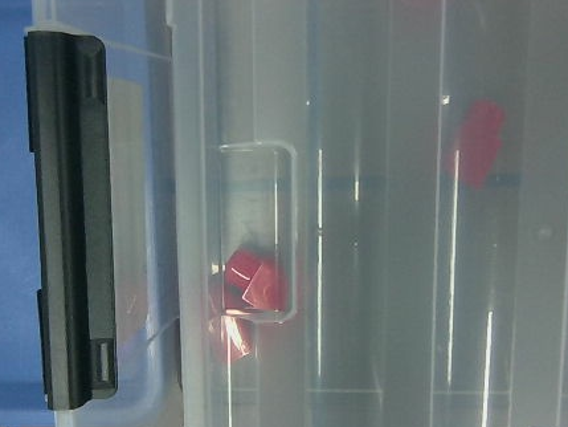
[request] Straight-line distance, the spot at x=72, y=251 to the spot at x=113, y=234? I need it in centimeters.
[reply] 2.2 centimeters
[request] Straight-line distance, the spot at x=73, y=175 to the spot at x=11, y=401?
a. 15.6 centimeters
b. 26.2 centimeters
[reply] b
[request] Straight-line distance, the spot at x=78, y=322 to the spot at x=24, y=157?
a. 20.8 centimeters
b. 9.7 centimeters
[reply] a
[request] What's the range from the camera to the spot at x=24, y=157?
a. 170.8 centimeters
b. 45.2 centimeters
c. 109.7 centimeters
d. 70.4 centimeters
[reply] b
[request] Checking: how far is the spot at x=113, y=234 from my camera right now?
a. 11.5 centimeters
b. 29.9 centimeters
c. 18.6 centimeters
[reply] b
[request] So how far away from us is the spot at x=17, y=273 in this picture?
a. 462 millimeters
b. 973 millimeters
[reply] a
